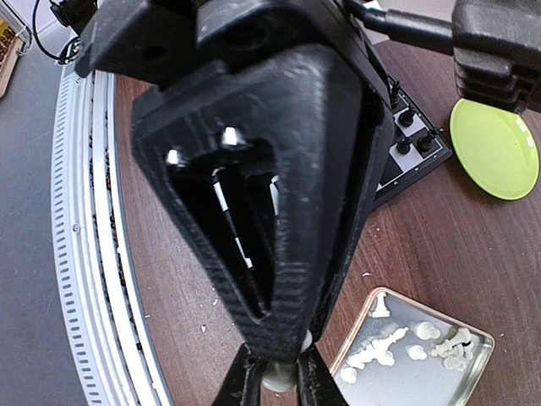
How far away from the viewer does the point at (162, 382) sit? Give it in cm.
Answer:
26.2 cm from the camera.
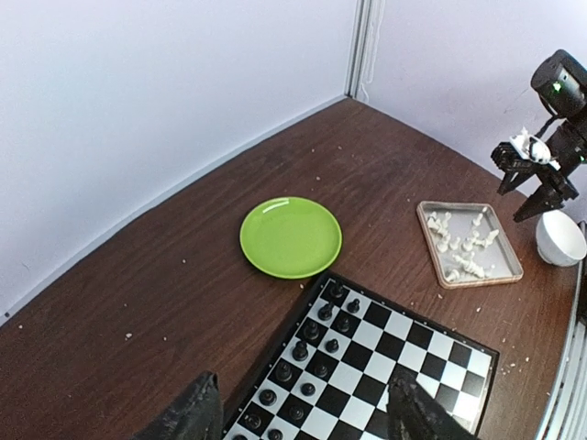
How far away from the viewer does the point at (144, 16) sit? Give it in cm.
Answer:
32.2 cm from the camera.
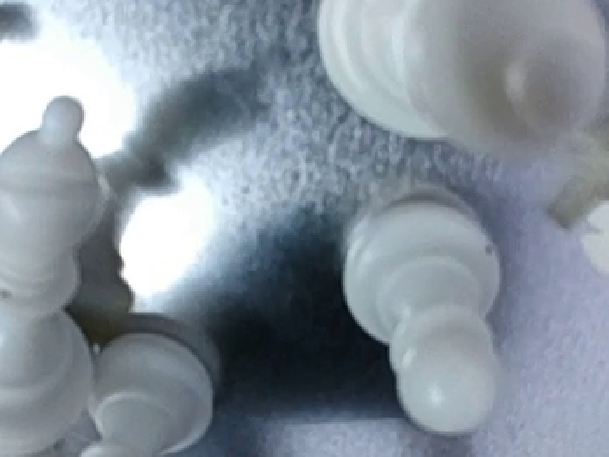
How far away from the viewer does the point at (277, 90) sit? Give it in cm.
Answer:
5.5 cm from the camera.
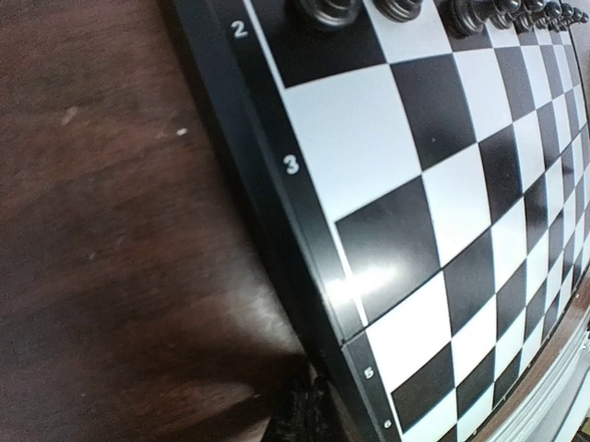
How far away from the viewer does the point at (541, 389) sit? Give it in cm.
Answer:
25.3 cm from the camera.
